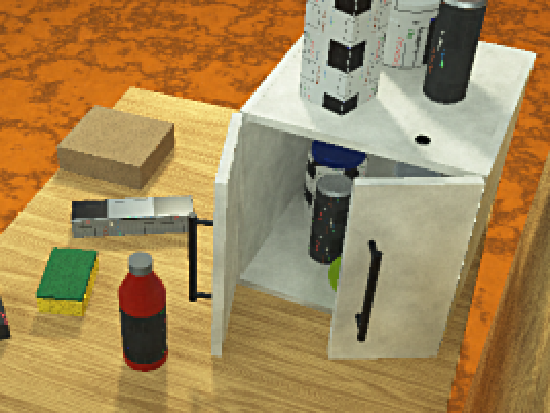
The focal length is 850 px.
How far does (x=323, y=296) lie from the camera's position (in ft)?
3.989

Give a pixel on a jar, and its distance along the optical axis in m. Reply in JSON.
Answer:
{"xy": [413, 15], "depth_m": 1.107}

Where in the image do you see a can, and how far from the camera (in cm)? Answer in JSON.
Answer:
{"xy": [454, 44], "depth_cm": 104.1}

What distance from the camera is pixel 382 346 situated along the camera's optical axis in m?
1.131

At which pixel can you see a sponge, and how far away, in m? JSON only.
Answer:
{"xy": [68, 282], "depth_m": 1.170}

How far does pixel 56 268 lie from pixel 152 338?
21.5 centimetres

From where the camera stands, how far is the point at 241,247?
1.196 metres

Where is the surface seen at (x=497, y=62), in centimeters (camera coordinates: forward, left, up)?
(118.5, -29.4, 19.0)

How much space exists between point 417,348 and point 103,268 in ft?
1.521

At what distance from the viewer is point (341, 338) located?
3.653 ft

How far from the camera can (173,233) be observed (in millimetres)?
1319

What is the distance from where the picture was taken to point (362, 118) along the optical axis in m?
1.063

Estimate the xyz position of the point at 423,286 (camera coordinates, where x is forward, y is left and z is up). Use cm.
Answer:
(106.7, -18.1, -9.9)

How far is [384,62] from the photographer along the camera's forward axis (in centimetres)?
115.7

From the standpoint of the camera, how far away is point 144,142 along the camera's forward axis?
1.422 metres
